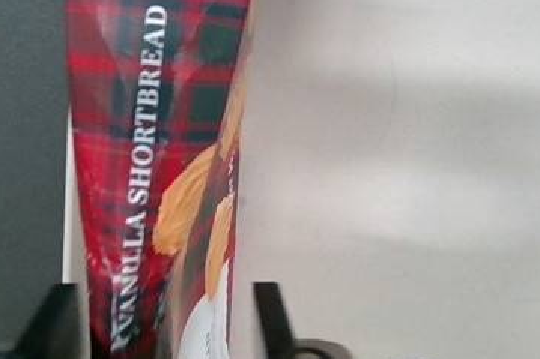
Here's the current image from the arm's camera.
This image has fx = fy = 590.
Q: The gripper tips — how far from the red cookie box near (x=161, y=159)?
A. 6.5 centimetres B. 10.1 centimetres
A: A.
